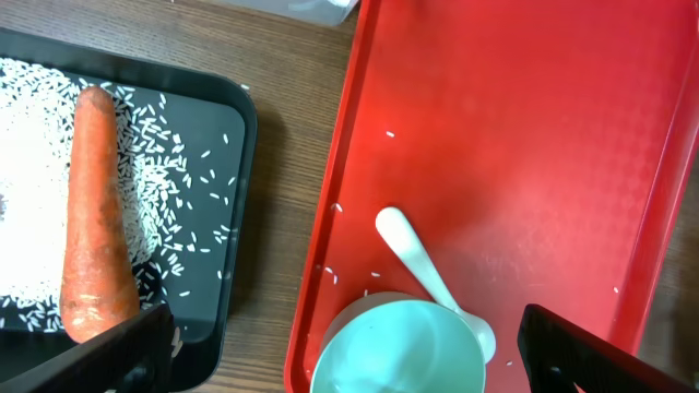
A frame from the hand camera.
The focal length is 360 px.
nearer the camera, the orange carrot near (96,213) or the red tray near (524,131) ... The orange carrot
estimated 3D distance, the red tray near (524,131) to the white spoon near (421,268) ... 13.5 cm
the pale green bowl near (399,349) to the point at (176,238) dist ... 18.3 cm
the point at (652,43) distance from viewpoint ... 29.1 cm
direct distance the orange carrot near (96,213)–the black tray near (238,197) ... 8.0 cm
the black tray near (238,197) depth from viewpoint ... 23.9 cm
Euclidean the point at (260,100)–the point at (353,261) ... 13.1 cm
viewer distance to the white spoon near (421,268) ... 27.1 cm
